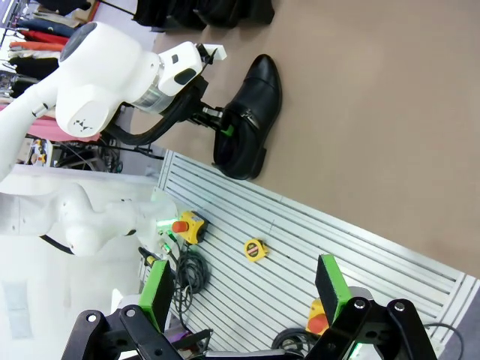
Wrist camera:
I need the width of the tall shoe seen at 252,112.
Looks like 10.3 cm.
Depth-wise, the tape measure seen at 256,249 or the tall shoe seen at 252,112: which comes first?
Pretty sure it's the tall shoe.
